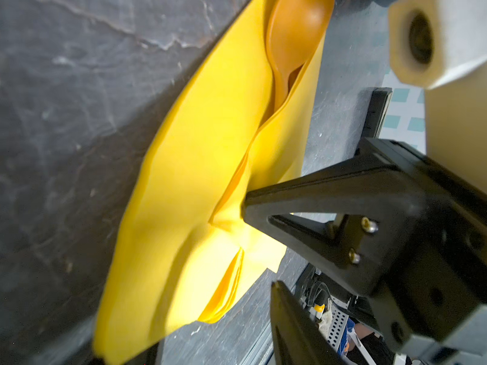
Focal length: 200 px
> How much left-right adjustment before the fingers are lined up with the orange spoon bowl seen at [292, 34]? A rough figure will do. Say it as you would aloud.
right by forty millimetres
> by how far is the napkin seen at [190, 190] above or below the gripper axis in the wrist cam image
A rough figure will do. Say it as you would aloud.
up by forty-two millimetres
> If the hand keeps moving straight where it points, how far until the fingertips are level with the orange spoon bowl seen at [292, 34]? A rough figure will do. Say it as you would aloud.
sixty-two millimetres
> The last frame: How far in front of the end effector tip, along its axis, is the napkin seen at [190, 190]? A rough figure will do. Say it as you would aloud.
seventeen millimetres
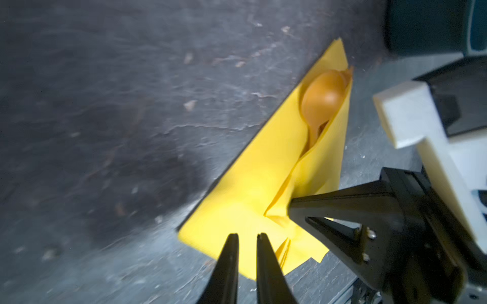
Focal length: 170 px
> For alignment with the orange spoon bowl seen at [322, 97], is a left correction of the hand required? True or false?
false
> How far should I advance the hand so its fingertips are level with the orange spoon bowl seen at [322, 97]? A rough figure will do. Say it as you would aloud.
eighty-four millimetres
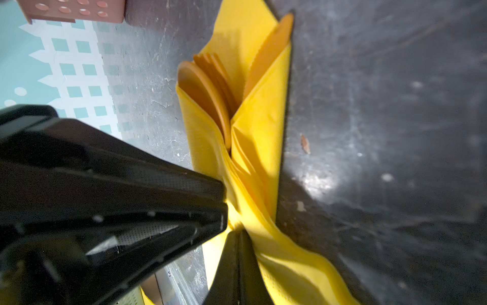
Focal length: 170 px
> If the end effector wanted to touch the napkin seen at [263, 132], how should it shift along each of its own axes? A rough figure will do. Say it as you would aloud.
right by eleven millimetres, then up by sixty-one millimetres, then forward by two millimetres
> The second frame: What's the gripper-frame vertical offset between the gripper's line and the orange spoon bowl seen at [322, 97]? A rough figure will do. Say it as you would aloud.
up by fifty-eight millimetres
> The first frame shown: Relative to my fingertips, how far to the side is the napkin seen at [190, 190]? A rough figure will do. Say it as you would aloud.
left by eleven millimetres
